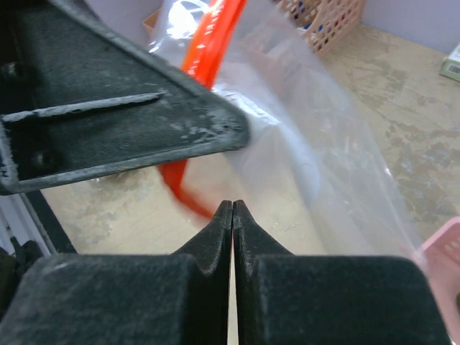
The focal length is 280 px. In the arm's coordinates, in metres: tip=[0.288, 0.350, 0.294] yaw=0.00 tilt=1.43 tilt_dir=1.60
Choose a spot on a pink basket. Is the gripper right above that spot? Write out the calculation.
Pink basket: pixel (441, 248)
Where the gripper would land: (232, 206)
Error right in the picture: about 0.205 m
Error up in the picture: about 0.035 m (measured parallel to the ground, though from here the point appears below the landing spot)
Picture right, in the arm's axes = (cos(yaw), sin(yaw)) = (cos(0.00), sin(0.00)) = (1.000, 0.000)
Picture up, in the arm's axes = (-sin(yaw), cos(yaw)) = (0.000, 1.000)
Move = error right * picture right + error up * picture up = 0.205 * (1.000, 0.000) + 0.035 * (0.000, 1.000) = (0.205, 0.035) m
Goal = tip + move = (0.288, 0.350) + (0.205, 0.035) = (0.493, 0.385) m
Distance to move = sqrt(0.205^2 + 0.035^2) = 0.208 m
Lined up (within 0.02 m)? 0.208 >= 0.02, so no
